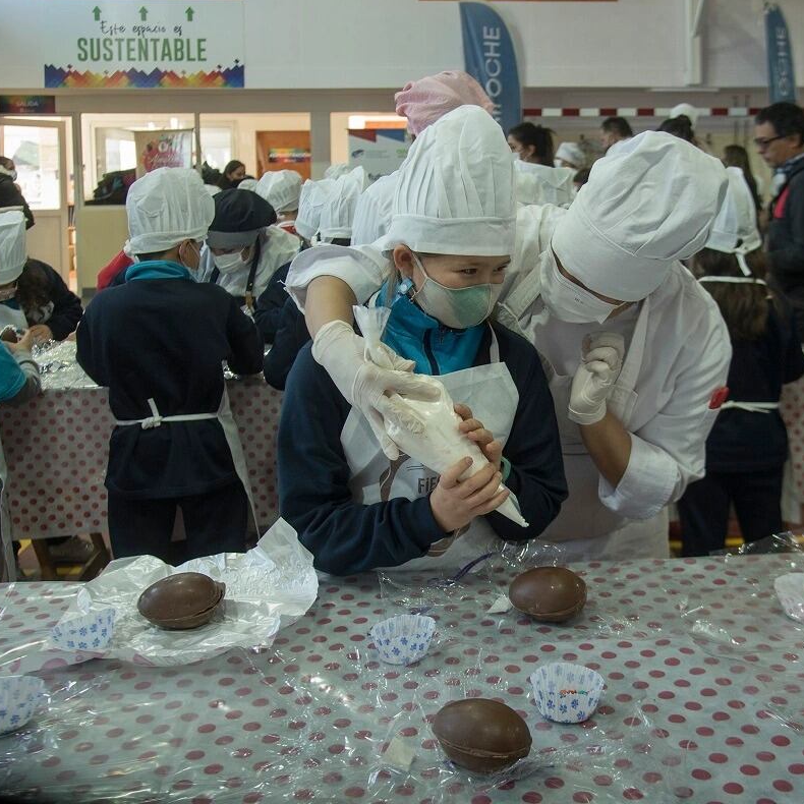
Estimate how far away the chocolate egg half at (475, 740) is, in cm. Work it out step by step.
Edge pixels: (433, 734), (531, 735)
True span ≈ 11.4 cm
Span in the image = √((531 - 433)² + (735 - 734)²) = 98 px
Focal length ≈ 970 px
Depth = focal length × true span / span in the image = 970 × 11.4 / 98 = 112.8 cm
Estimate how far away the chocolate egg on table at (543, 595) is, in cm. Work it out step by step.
Edge pixels: (508, 595), (587, 595)
True span ≈ 12.4 cm
Span in the image = 587 - 508 = 79 px
Depth = focal length × true span / span in the image = 970 × 12.4 / 79 = 152.3 cm
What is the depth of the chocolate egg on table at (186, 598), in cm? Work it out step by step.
Edge pixels: (137, 601), (224, 601)
True span ≈ 13.3 cm
Span in the image = 224 - 137 = 87 px
Depth = focal length × true span / span in the image = 970 × 13.3 / 87 = 148.3 cm
